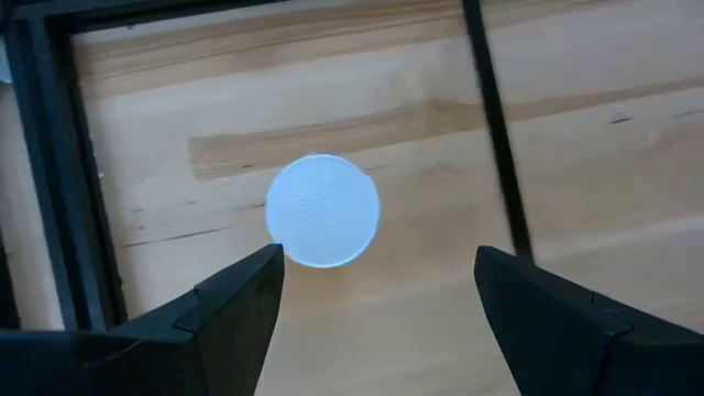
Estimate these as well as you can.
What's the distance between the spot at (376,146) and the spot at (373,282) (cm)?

8.4 centimeters.

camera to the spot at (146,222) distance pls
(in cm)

20.9 centimeters.

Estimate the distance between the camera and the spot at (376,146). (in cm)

22.2 centimeters.

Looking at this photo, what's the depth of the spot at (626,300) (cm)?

23.4 centimeters.

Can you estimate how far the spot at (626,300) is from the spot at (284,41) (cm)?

27.8 centimeters.

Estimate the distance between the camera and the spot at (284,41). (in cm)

21.6 centimeters.

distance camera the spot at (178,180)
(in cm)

21.1 centimeters.

